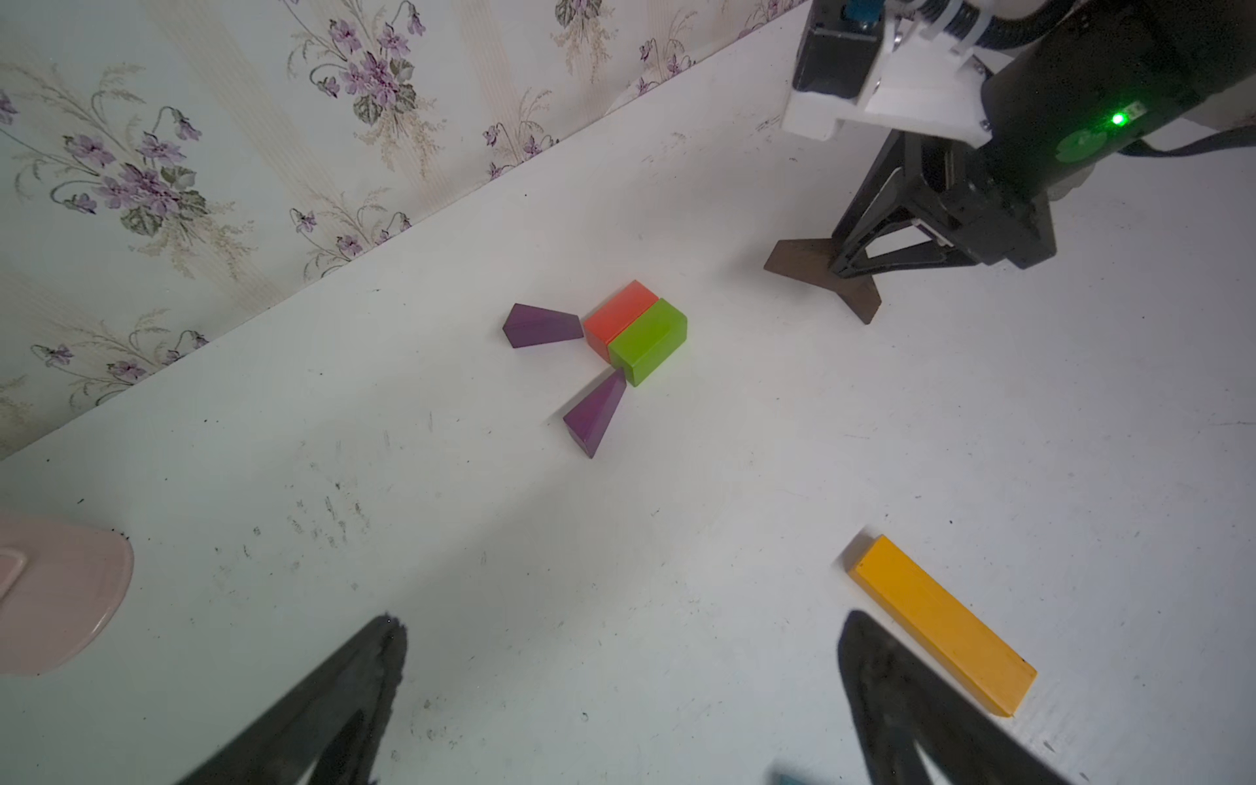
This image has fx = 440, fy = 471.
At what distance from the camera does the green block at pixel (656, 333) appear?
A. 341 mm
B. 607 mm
A.
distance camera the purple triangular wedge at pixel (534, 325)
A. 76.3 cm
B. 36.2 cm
B.
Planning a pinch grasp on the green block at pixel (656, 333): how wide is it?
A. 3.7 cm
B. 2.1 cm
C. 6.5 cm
A.
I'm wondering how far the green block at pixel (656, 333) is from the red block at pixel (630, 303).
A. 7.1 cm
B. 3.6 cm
B.
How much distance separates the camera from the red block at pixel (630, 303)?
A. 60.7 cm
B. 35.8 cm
B.
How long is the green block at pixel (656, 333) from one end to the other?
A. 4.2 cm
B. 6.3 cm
B.
